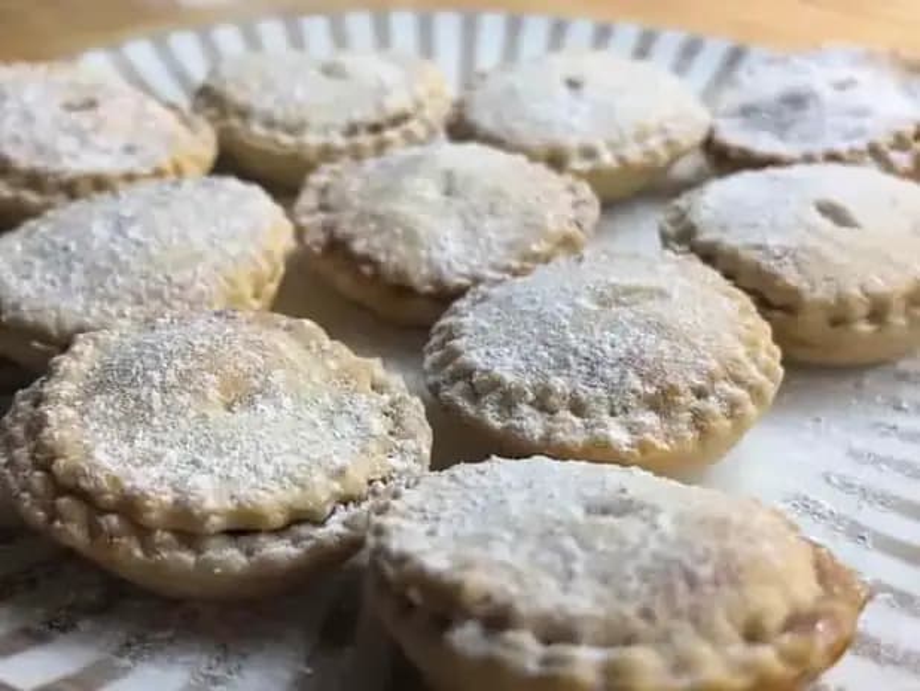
Is the round pastry pie @ (x=606, y=361) more than 900 mm from where the picture was taken? True or false?
False
Estimate, in the real 3D scene, the distance from pixel (x=87, y=303) to the round pastry pie @ (x=606, y=361). (Unit: millimeters)
104 mm
Camera distance of pixel (x=87, y=303)? (Unit: millimeters)
432 mm
How far is pixel (x=422, y=267) from me, looking through this camera? (Unit: millimeters)
450 mm
Who's closer to the camera, pixel (x=826, y=530) or pixel (x=291, y=294)?
Pixel (x=826, y=530)
